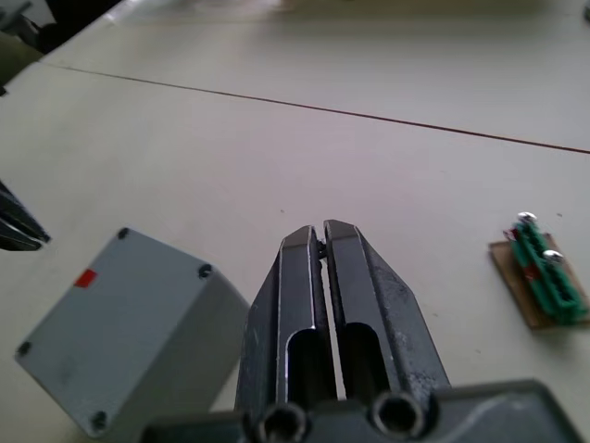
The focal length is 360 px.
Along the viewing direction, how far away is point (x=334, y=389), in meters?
0.063 m.
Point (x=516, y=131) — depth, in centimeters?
21.5 cm.
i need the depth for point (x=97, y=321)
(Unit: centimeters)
14.2 cm.
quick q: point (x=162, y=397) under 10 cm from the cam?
No.
